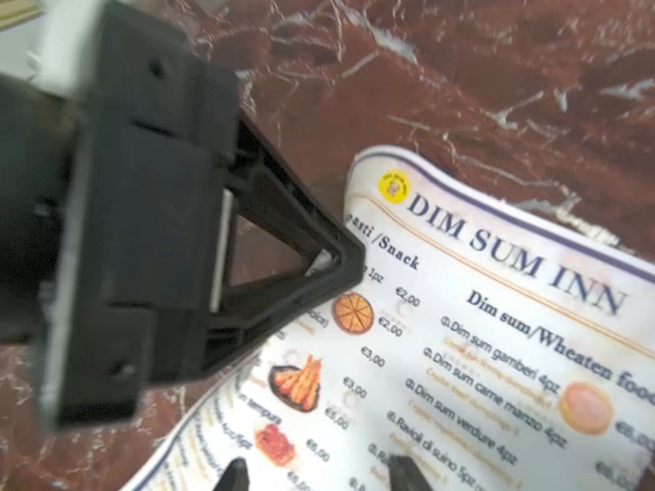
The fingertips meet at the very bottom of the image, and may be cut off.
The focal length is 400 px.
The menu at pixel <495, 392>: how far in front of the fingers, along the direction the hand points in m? Along the gripper's pointing direction, the menu at pixel <495, 392> lies ahead of the fingertips by 0.037 m.
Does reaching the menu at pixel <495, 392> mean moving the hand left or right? Horizontally, the menu at pixel <495, 392> is offset from the gripper to the right.
